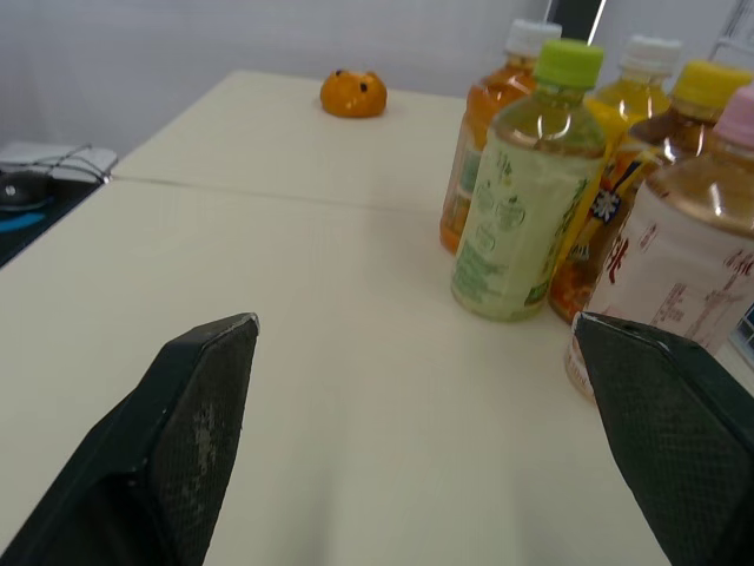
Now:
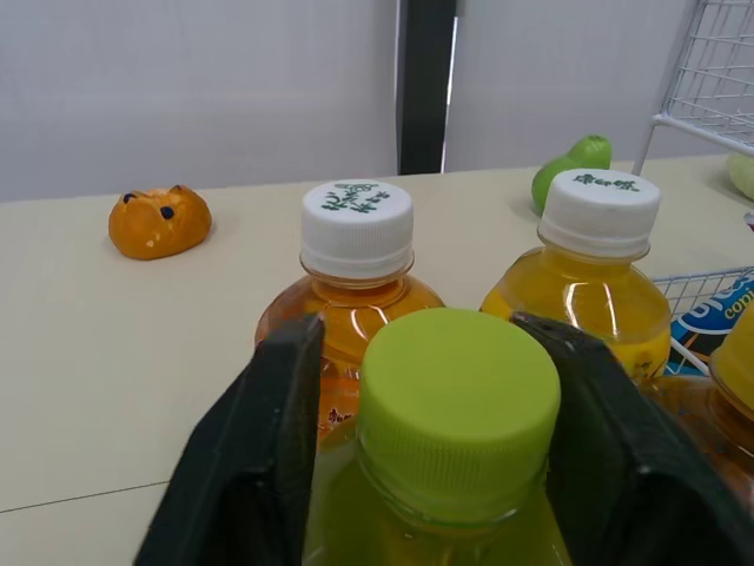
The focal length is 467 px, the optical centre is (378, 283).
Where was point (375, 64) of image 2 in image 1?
[528, 12]
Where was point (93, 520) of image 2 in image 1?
[329, 216]
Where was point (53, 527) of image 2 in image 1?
[309, 214]
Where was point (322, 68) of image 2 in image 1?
[483, 10]
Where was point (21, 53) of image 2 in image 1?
out of view
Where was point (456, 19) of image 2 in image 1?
out of view
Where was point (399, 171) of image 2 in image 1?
hidden
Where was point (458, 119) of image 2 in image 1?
hidden
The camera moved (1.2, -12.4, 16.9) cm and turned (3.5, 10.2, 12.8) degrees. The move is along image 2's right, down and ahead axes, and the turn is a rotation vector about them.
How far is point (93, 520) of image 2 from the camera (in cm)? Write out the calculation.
Match in image 1: (329, 216)
Lens distortion: small
With the camera's turn undone = (329, 216) rotated by (-3.5, -10.2, -12.8) degrees = (233, 265)
Parallax in y = 265 - 520 = -255 px
Pixels from centre = 265 - 283 = -18 px
Depth = (focal length * move down - pixels from centre * move ahead) / parallax = (467 * (-12.4) - (-18) * 16.9) / (-255) = (-5790.8 - (-304.2)) / (-255) = -5486.6 / (-255) = 21.5 cm
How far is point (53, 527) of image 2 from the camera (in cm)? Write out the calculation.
Match in image 1: (309, 214)
Lens distortion: small
With the camera's turn undone = (309, 214) rotated by (-3.5, -10.2, -12.8) degrees = (211, 267)
Parallax in y = 267 - 527 = -260 px
Pixels from centre = 267 - 283 = -16 px
Depth = (focal length * move down - pixels from centre * move ahead) / parallax = (467 * (-12.4) - (-16) * 16.9) / (-260) = (-5790.8 - (-270.4)) / (-260) = -5520.4 / (-260) = 21.2 cm
